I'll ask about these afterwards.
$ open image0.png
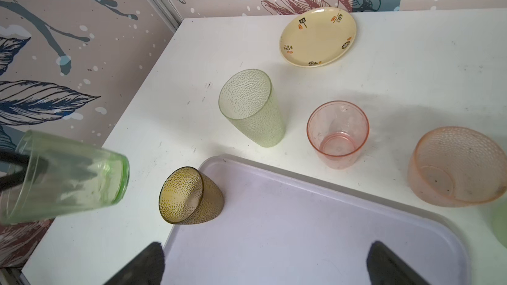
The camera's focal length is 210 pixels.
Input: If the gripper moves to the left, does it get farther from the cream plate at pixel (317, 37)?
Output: yes
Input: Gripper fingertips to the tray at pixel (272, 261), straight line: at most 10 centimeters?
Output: no
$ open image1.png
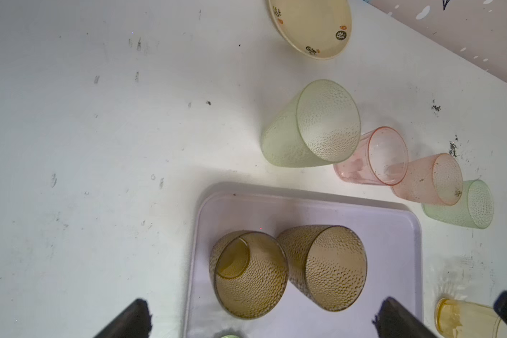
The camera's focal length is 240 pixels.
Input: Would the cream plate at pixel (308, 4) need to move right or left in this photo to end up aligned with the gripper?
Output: left
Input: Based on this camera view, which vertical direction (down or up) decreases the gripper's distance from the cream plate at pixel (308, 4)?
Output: up
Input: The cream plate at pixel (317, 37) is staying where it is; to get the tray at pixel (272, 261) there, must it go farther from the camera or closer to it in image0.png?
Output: farther
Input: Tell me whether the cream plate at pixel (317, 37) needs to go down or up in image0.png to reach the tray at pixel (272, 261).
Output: down
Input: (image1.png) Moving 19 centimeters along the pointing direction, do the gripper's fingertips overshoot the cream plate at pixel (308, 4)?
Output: no
